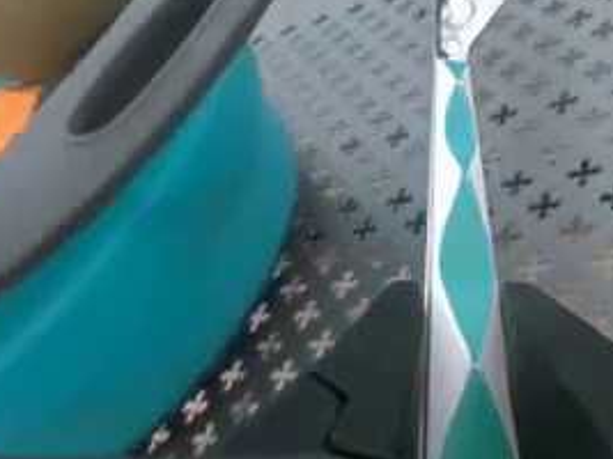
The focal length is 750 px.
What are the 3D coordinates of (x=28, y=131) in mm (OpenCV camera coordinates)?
(-39, -14, 112)

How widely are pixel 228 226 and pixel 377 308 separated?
0.263ft

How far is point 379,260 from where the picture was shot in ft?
0.580

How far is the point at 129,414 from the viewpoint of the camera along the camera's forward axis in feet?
0.549

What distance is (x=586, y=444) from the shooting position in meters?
0.067

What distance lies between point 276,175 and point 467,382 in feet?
0.333

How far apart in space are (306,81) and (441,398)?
17.5cm

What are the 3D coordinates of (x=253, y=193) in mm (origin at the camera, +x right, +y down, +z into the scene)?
(-12, -8, 176)

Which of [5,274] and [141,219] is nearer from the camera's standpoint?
[5,274]

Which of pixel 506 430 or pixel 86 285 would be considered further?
pixel 86 285

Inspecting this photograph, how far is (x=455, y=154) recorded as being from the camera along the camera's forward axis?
0.118 m

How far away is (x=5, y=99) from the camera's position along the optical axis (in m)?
0.221

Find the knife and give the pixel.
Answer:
(462, 226)

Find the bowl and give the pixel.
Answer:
[19, 294]

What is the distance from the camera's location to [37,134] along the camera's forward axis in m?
0.110

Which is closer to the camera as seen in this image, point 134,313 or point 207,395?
point 134,313

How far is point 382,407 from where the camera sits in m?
0.069

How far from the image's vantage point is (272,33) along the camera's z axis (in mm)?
292

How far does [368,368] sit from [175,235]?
0.087 metres
